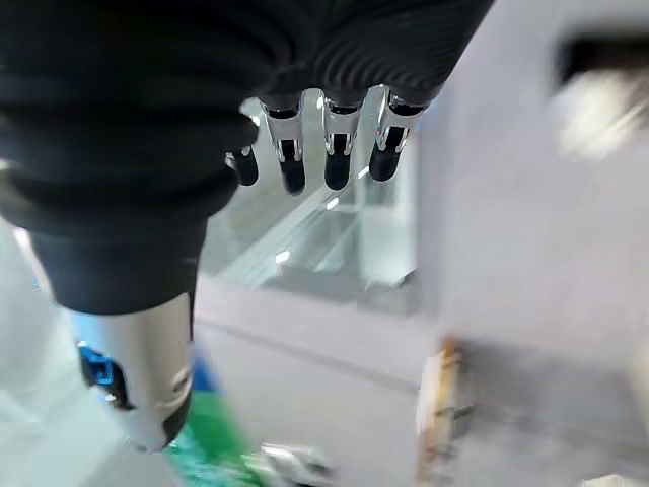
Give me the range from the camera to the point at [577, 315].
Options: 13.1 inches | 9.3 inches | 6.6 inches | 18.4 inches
18.4 inches

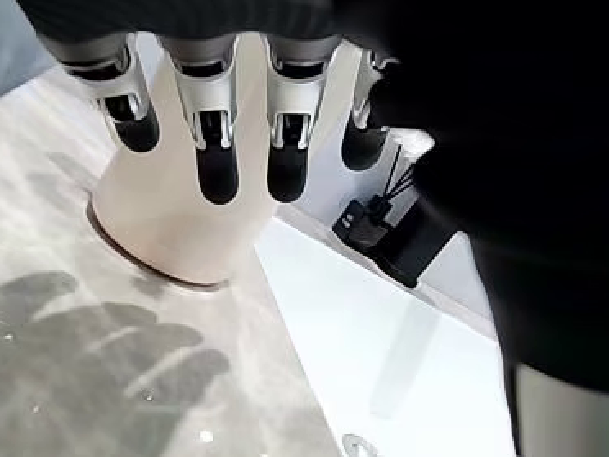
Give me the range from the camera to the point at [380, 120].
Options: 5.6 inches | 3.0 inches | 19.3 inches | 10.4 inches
3.0 inches

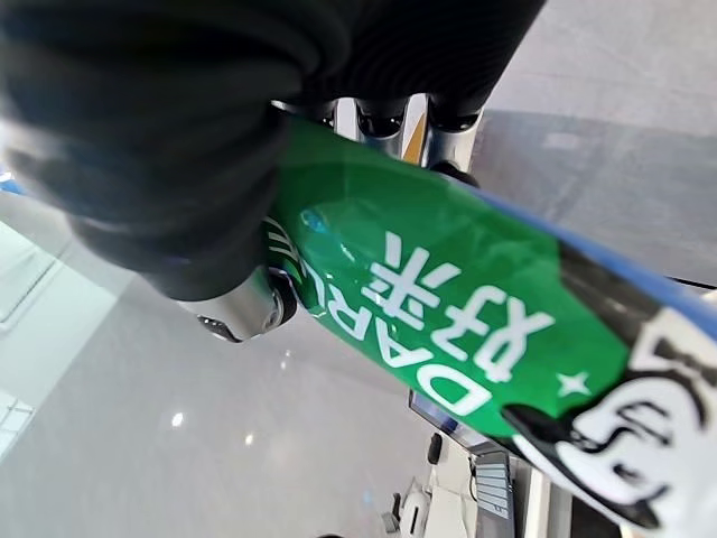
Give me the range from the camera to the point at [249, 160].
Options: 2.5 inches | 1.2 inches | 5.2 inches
2.5 inches

